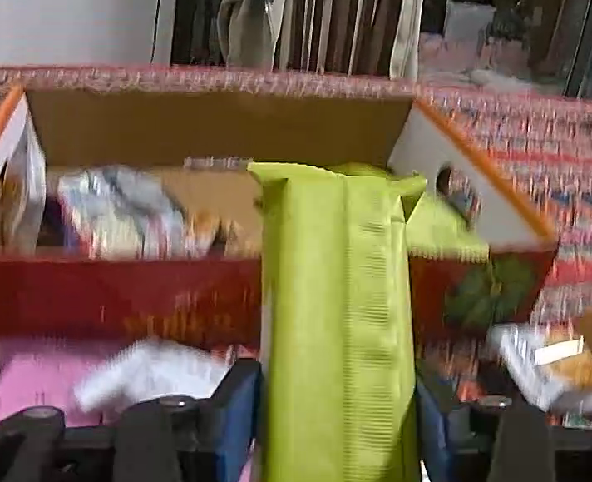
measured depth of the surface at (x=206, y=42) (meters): 1.79
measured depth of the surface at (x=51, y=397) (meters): 0.26
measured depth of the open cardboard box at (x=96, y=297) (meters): 0.28
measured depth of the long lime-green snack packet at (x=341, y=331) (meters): 0.14
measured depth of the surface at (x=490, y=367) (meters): 0.33
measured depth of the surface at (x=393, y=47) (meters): 1.73
